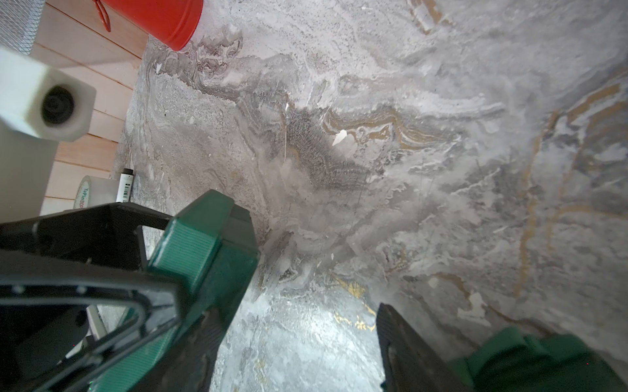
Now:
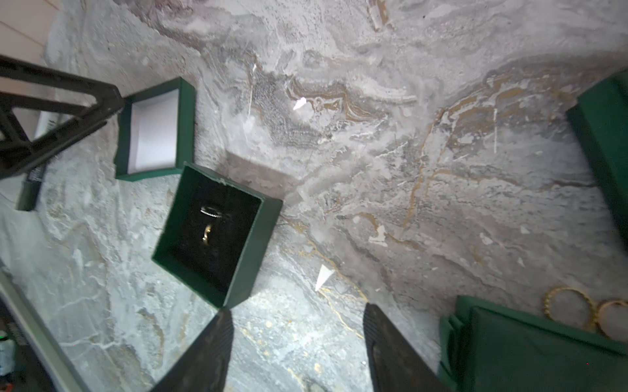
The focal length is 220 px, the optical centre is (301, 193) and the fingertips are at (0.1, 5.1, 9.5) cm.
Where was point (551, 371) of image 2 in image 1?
out of view
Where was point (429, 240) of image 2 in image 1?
[571, 322]
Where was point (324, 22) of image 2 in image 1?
[359, 41]
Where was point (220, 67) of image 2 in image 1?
[254, 113]
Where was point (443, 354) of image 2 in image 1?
out of view
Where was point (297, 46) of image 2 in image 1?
[330, 74]
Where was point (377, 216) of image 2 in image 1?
[467, 279]
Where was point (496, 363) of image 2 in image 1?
out of view
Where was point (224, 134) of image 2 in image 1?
[262, 181]
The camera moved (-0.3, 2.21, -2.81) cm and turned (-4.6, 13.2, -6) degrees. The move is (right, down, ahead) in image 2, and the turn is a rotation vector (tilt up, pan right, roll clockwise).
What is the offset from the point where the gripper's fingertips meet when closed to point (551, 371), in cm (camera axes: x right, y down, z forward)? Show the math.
In image 1: out of view, so can't triangulate
Depth by eye ≈ 9.1 cm
Right of the camera ≈ 10.4 cm
Down from the camera ≈ 6.9 cm
Offset = (right, down, depth) - fingertips = (10.4, 6.9, 9.1) - (0.1, 5.1, 9.5) = (10.3, 1.8, -0.4) cm
Between the fingers? no
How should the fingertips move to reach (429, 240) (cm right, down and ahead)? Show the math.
In image 1: (571, 322)
Lens distortion: small
With the camera's turn undone = (571, 322) rotated by (4.6, -13.2, 6) degrees = (454, 296)
Disparity in y = 296 - 240 = 56 px
Pixels from centre = 296 - 193 = 103 px
Depth = (focal length * move down - pixels from centre * move ahead) / disparity = (220 * 2.21 - 103 * (-2.81)) / 56 = (486.2 - (-289.43)) / 56 = 775.63 / 56 = 13.9 cm
Right of the camera ≈ 8.2 cm
Down from the camera ≈ 2.8 cm
Offset = (right, down, depth) - fingertips = (8.2, 2.8, 13.9) - (0.1, 5.1, 9.5) = (8.1, -2.3, 4.4) cm
Between the fingers? no
